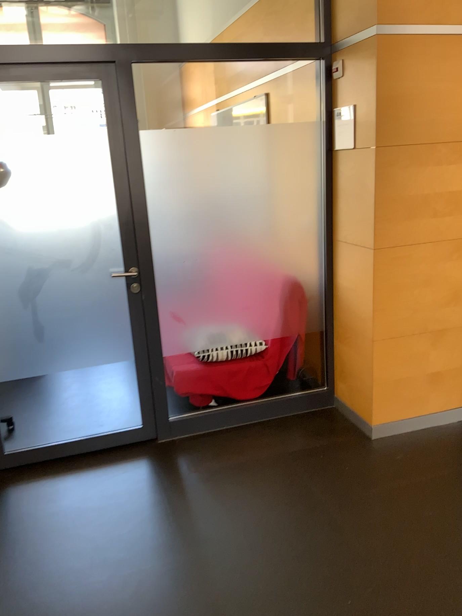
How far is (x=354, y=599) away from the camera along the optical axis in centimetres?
195

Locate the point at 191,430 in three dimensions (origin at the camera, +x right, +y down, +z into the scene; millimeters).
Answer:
(-236, 722, 3162)

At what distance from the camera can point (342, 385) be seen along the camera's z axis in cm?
329

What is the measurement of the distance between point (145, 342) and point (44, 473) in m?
0.88

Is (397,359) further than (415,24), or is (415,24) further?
(397,359)

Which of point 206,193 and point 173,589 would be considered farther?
point 206,193

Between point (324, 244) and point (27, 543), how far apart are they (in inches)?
87.0

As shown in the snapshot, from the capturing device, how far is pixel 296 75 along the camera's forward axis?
10.7ft

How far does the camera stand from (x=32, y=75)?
255cm

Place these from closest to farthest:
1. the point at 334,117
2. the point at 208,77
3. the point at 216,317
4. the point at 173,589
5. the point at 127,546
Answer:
the point at 173,589 → the point at 127,546 → the point at 334,117 → the point at 216,317 → the point at 208,77

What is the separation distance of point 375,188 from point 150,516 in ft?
6.26

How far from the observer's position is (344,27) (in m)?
2.63

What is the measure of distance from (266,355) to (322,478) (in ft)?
2.89

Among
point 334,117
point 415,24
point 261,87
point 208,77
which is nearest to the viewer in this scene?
point 415,24

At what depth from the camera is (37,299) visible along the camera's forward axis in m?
2.80

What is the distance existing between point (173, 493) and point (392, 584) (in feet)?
3.60

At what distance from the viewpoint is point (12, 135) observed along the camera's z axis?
259cm

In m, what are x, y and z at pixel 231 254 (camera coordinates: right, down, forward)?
(0.00, -0.31, 3.04)

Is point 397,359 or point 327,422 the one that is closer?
point 397,359

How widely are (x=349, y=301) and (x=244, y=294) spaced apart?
0.61 m

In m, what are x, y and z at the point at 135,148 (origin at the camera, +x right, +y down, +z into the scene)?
(-0.49, -0.82, 2.73)

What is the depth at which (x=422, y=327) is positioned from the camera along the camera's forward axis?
295 centimetres

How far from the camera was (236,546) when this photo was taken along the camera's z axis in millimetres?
2246
